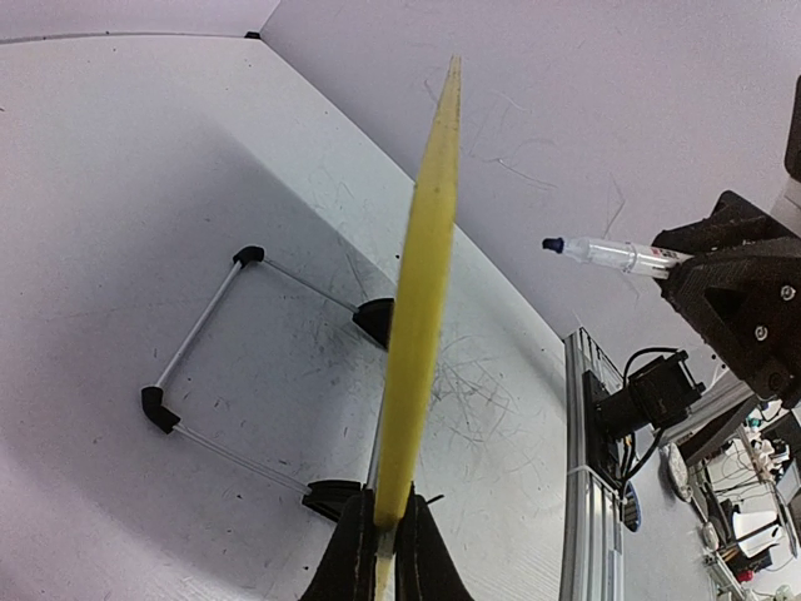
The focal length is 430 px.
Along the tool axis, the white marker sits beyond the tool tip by 5.3 centimeters.
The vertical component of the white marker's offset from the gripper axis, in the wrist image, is 4.5 centimeters up.
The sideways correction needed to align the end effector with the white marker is 7.7 centimeters right.
